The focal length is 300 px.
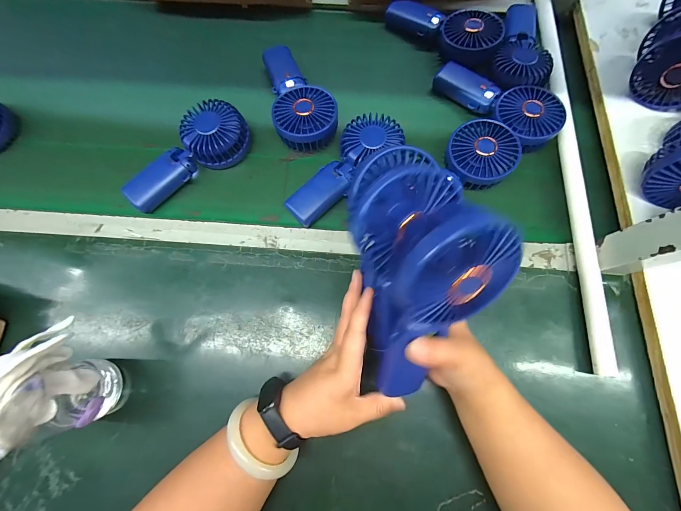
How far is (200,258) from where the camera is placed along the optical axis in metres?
0.368

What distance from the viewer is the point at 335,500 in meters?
0.307

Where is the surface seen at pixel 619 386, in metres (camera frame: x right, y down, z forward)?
(0.310, 0.145, 0.328)

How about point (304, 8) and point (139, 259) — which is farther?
point (304, 8)

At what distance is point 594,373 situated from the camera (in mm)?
324

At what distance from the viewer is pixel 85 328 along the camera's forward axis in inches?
13.71

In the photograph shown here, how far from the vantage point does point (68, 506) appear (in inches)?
11.98

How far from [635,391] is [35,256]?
2.387 feet

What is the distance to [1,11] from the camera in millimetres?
552

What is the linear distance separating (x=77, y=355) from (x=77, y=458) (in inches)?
4.16

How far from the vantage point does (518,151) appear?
372 millimetres

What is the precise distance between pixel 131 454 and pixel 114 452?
0.056ft

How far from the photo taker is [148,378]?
339mm

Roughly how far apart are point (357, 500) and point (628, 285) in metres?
0.396

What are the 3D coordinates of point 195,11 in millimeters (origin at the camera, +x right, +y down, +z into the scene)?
(-245, -411, 497)

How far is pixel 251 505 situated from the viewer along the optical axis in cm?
27.4

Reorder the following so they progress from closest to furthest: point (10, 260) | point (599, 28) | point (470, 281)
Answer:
point (470, 281) < point (10, 260) < point (599, 28)

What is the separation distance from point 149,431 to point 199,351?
96mm

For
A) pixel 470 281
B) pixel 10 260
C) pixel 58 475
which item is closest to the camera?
pixel 470 281

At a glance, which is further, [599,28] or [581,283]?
[599,28]

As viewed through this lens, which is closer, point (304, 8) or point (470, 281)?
point (470, 281)

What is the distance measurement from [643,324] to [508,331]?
0.491 ft

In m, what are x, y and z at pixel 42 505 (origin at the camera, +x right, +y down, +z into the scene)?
(-0.306, 0.257, 0.303)
